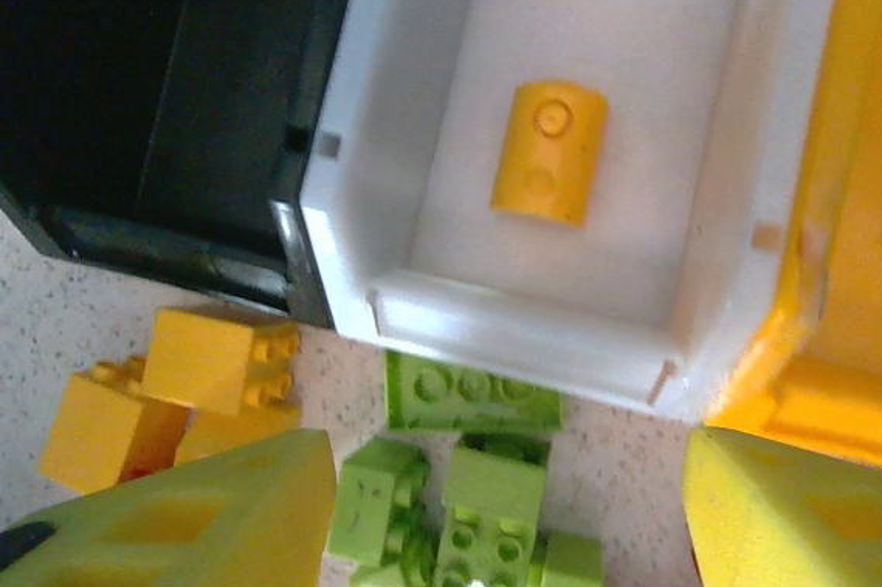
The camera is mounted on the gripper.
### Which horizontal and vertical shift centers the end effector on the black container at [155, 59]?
Left by 14.1 centimetres and up by 2.8 centimetres

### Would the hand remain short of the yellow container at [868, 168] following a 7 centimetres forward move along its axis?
Yes

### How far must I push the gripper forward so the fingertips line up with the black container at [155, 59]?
18.2 centimetres

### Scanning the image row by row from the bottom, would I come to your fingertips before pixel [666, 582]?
No

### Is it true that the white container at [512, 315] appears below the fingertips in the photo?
No

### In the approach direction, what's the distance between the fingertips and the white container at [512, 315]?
8.7 centimetres

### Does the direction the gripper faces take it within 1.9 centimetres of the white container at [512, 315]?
No

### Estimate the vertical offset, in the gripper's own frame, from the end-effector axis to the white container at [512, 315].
Down by 3.2 centimetres

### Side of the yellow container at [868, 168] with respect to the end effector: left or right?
Right

